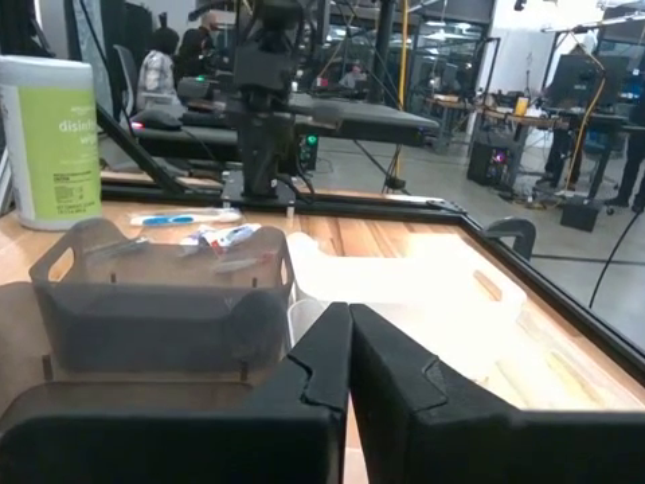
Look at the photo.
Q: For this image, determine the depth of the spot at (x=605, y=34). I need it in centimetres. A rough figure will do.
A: Around 402 cm.
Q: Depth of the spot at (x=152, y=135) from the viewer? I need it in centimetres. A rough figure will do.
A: It's 96 cm away.
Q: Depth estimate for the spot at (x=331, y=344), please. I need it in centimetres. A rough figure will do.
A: About 8 cm.
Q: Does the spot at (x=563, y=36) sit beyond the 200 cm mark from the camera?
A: yes
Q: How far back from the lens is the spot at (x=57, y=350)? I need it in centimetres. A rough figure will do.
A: I'd say 33 cm.
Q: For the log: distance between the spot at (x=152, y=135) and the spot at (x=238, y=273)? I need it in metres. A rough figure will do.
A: Approximately 0.64 m.
